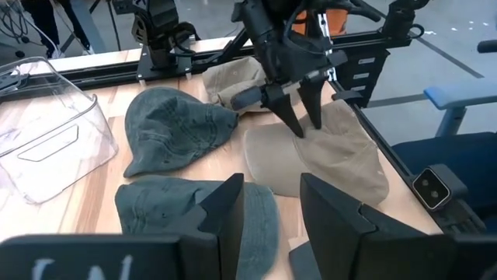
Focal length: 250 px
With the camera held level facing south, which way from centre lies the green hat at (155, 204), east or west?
East.
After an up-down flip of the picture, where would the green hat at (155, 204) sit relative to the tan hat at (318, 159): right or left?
Left.
